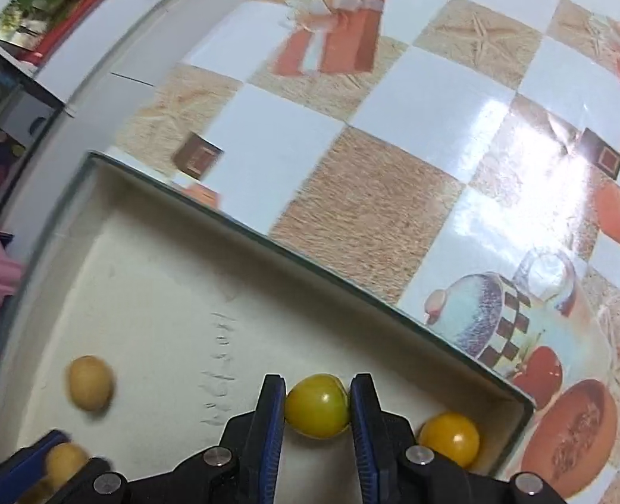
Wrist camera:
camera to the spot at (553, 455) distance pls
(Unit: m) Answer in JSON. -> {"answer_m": 0.103}
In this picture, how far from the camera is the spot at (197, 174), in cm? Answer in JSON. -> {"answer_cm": 17.2}
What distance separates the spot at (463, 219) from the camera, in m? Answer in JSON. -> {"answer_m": 0.140}
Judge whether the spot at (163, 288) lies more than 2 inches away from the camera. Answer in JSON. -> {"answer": true}
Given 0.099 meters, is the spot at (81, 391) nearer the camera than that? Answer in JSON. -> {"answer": false}
